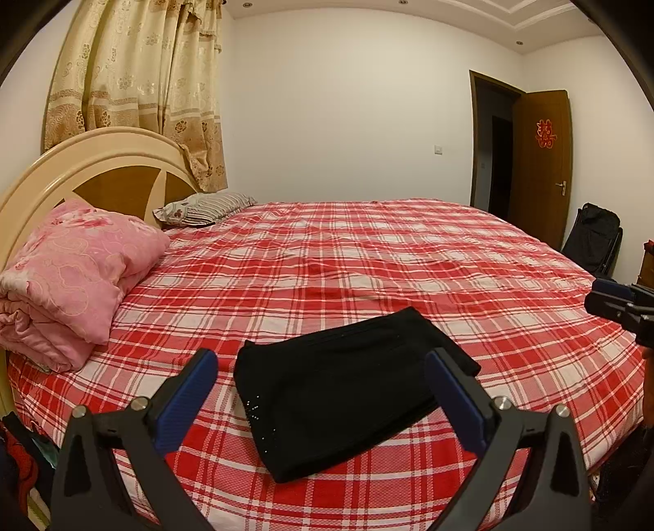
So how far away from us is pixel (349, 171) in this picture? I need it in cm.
I'd estimate 220.5cm.
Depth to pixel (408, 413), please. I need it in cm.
23.4cm.
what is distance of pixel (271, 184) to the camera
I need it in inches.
89.2in from the camera.
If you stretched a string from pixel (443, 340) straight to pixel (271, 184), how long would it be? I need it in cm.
Close to 227.8cm.
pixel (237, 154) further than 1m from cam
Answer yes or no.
yes
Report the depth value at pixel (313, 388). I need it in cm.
It's roughly 26.1cm from the lens.
